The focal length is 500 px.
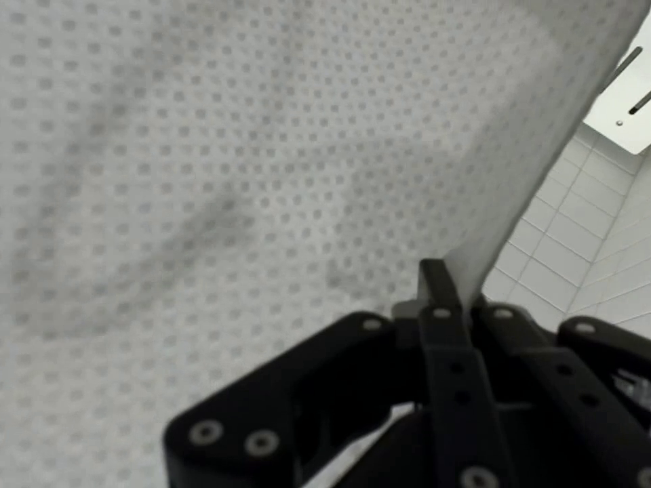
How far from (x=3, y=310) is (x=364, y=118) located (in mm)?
133

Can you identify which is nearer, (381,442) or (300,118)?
(381,442)

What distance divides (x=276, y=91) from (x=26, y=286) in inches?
4.13

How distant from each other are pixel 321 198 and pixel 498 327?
0.282ft

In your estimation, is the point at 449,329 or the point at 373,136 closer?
the point at 449,329

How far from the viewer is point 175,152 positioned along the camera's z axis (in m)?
0.17

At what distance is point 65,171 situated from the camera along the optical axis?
0.16 meters

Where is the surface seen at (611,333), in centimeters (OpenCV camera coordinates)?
(6.8, 2.2, 11.5)

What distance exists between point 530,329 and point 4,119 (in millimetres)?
160

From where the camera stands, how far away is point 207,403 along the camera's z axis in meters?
0.09

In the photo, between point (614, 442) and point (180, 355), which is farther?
point (180, 355)

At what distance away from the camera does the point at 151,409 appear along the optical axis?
0.532 ft

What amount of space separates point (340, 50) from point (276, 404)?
0.479 ft

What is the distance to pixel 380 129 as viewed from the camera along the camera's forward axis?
0.19m

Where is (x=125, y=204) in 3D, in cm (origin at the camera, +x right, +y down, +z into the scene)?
(-6.5, -1.3, 16.7)

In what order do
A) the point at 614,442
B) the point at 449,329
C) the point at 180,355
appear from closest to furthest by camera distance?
the point at 614,442, the point at 449,329, the point at 180,355

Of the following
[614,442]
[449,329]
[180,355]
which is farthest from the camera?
[180,355]

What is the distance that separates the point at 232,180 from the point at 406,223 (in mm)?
64

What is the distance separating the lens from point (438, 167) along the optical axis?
179 mm

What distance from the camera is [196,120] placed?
177 mm

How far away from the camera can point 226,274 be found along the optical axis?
17.6 cm

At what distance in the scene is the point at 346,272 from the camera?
0.583 ft

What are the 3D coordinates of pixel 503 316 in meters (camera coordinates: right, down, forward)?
(0.046, 0.019, 0.125)
